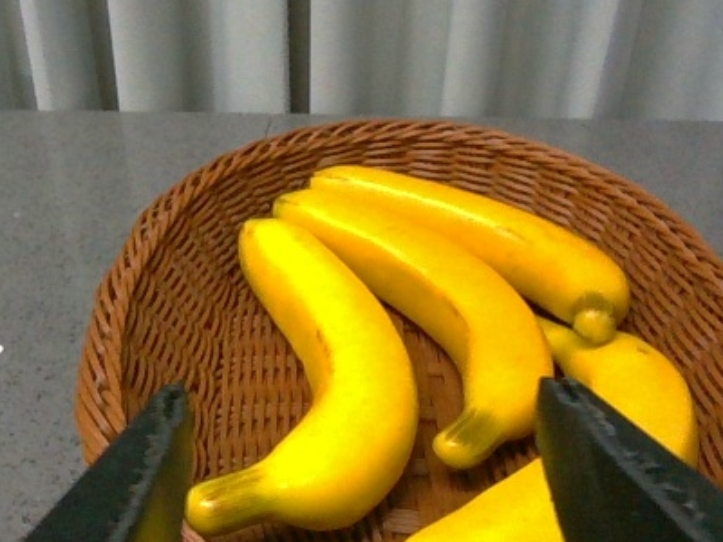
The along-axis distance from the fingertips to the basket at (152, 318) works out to 172 millimetres.
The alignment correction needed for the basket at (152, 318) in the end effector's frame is 63 millimetres left and 114 millimetres down.
